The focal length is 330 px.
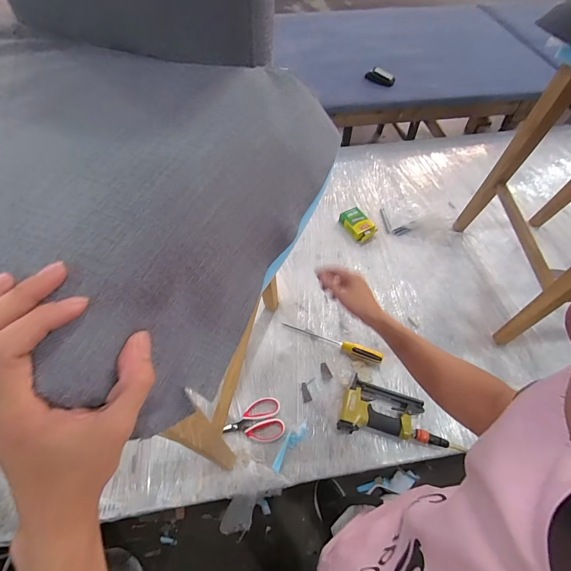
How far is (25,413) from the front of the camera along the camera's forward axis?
0.172 metres

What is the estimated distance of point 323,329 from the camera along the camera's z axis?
0.946m

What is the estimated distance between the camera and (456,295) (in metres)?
1.017

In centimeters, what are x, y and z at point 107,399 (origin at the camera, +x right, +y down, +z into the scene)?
(-11.2, 7.1, 20.8)

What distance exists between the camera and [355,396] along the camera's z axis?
815 millimetres

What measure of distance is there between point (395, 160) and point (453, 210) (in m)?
0.344

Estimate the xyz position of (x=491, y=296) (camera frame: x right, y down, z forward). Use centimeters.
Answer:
(63.3, 3.4, 102.1)

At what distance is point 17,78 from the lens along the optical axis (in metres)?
0.330

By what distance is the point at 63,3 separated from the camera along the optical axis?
0.378 m

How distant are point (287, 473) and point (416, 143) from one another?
1364 mm

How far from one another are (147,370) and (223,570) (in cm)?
128.8

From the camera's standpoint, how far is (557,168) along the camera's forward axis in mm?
1370

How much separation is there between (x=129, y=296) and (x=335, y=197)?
1131 millimetres

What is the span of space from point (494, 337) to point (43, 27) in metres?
1.137

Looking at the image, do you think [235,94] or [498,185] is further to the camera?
[498,185]

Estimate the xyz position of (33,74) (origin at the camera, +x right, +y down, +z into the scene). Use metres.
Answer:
(-0.254, -0.213, 0.334)

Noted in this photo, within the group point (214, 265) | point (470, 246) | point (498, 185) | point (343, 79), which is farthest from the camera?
point (343, 79)

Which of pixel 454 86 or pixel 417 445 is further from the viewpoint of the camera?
pixel 454 86

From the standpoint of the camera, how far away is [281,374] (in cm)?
87.3

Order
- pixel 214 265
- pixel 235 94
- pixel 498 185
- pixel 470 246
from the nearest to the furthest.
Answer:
pixel 214 265, pixel 235 94, pixel 498 185, pixel 470 246

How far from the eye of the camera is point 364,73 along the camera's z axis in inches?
58.07

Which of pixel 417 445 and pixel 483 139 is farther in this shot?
pixel 483 139

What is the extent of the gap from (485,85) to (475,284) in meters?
1.056
